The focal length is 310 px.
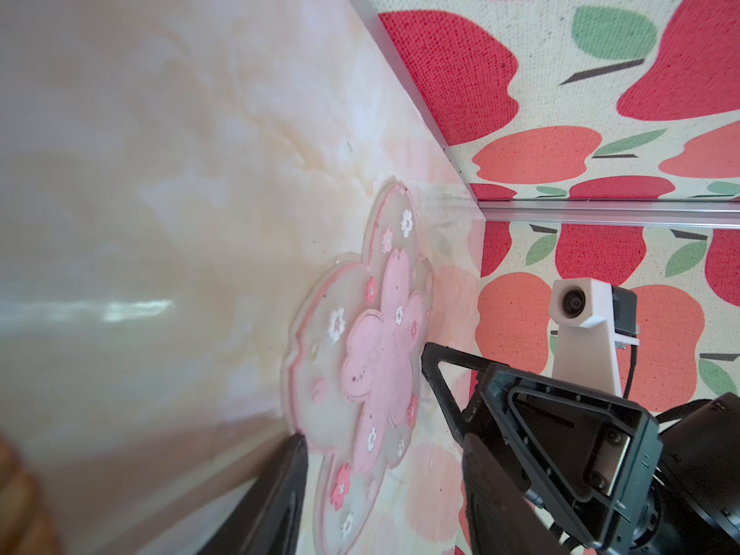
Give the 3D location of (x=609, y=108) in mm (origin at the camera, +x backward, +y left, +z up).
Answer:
(-238, -193, 127)

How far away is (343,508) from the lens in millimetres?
134

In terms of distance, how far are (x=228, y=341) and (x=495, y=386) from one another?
12.7 cm

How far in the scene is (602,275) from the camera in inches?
19.92

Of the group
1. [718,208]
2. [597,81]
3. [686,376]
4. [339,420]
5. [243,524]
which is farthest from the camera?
[686,376]

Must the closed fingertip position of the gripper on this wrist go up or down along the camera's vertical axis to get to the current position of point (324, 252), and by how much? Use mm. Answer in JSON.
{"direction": "up", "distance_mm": 57}

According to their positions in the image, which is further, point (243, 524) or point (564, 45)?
point (564, 45)

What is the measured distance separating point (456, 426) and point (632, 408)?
4.21 inches

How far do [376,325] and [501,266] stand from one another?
1.632 ft

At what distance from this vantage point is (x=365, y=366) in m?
0.139

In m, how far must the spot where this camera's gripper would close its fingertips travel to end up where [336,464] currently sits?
0.040

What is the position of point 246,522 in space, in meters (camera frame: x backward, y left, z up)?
(-0.064, 0.025, -0.046)

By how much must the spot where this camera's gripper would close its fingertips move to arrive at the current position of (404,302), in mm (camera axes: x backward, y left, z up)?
(-85, -17, 36)

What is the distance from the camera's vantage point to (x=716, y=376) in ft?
1.455

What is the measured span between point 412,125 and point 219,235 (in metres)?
0.130

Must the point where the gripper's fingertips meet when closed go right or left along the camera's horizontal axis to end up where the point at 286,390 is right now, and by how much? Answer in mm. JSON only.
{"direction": "left", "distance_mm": 28}

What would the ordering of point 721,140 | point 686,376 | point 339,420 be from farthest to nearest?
point 686,376, point 721,140, point 339,420

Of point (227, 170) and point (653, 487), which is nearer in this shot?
point (227, 170)

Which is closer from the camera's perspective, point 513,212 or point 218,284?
point 218,284

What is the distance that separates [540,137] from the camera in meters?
0.294

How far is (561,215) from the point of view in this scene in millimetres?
509

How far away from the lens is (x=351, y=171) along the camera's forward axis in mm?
113

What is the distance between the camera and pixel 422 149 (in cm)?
18.1

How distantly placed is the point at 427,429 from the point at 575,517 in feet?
0.438

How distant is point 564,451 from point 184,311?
183 millimetres

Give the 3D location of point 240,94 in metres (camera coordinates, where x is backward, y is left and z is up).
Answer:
(-0.068, 0.028, 0.037)

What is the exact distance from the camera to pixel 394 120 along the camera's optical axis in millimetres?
143
